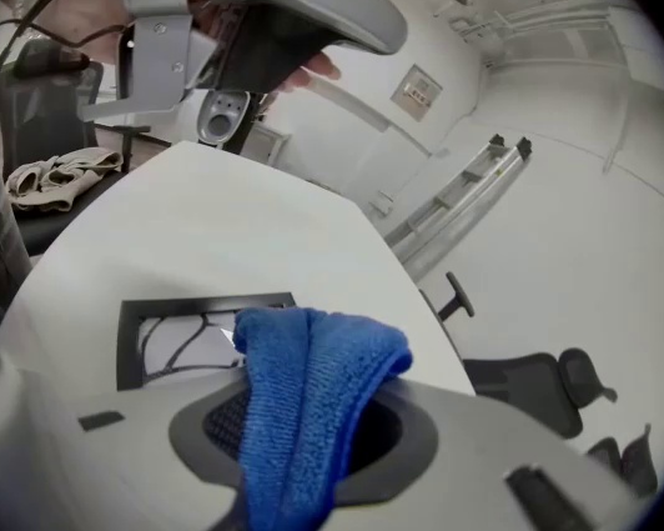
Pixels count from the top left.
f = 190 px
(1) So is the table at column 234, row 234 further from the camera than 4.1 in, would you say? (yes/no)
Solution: Yes
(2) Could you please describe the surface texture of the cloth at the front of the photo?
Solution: The cloth has a soft, fuzzy texture with fine ribbed lines.
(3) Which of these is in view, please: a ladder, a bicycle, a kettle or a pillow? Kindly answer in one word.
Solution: Ladder
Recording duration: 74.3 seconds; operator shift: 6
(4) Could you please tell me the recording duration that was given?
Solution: The recording duration given was 74.3 seconds.
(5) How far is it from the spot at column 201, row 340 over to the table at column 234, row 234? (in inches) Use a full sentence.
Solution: The table at column 234, row 234 lies at a distance from the spot at column 201, row 340 of about 6.2 in.
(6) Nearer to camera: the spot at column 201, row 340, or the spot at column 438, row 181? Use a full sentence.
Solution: The spot at column 201, row 340 and the spot at column 438, row 181 differ in depth, and the closer of them is the spot at column 201, row 340.
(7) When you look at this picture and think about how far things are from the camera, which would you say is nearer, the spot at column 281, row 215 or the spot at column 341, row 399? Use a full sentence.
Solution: In the depth comparison of the spot at column 281, row 215 and the spot at column 341, row 399, the closer one is the spot at column 341, row 399.
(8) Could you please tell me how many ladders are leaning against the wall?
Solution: One ladder
